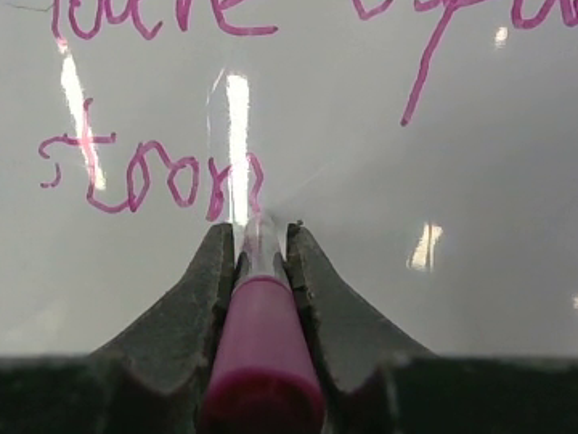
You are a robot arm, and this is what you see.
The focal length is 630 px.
In the real scene, the spot at column 439, row 344 and the spot at column 240, row 294 are separated by 127 mm, point to point.
The photo places the spot at column 240, row 294 at a depth of 107 mm.
By my estimate, the spot at column 138, row 20 is 222 mm from the camera.
The spot at column 89, row 61 is at a depth of 234 mm.
Measured from the camera, the closer of the spot at column 439, row 344 and the spot at column 52, row 238 is the spot at column 439, row 344.
